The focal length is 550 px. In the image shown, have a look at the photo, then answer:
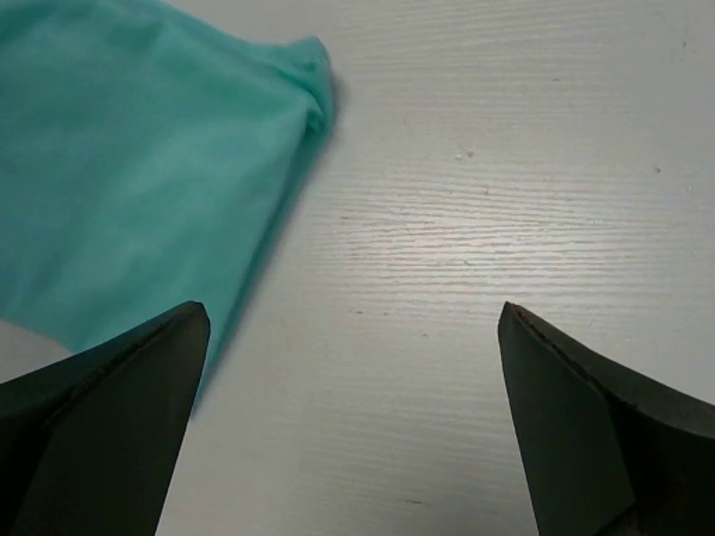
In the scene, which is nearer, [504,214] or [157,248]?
[504,214]

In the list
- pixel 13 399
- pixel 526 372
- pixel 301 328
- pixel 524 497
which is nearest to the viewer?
pixel 13 399

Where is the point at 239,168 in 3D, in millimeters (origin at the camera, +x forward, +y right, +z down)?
(302, -64, -55)

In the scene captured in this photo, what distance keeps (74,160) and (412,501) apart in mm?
256

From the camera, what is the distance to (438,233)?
0.284 metres

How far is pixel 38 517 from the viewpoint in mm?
78

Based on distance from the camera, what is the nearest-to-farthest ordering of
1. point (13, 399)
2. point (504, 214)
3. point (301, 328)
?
point (13, 399), point (504, 214), point (301, 328)

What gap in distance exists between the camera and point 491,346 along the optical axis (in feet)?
0.877

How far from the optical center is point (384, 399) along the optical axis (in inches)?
11.01

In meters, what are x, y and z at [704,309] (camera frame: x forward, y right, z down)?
(0.241, 0.157, 0.019)

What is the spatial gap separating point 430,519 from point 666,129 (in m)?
0.220

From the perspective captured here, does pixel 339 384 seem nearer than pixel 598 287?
No

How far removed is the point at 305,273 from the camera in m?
0.304

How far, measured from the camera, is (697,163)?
251 mm

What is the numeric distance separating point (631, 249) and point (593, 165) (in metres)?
0.045

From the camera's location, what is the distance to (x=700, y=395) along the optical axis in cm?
23.7

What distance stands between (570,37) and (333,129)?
0.135 metres

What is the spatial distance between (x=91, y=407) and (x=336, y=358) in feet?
0.668

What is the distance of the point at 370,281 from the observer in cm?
29.2

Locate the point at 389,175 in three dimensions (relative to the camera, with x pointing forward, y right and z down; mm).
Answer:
(297, 18, -50)

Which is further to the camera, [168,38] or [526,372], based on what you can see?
[168,38]

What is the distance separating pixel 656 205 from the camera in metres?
0.253

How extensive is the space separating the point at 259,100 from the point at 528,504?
24.6 centimetres
